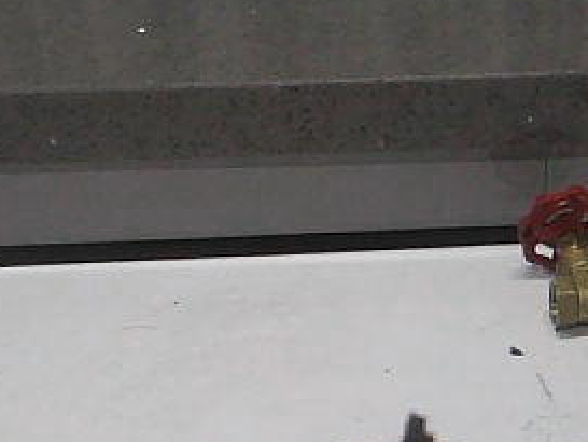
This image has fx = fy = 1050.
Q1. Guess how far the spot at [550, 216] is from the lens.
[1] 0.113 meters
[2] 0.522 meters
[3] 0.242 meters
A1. [2]

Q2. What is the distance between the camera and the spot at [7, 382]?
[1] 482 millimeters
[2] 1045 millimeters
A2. [1]

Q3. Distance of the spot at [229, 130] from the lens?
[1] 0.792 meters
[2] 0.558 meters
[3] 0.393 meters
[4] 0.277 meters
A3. [2]

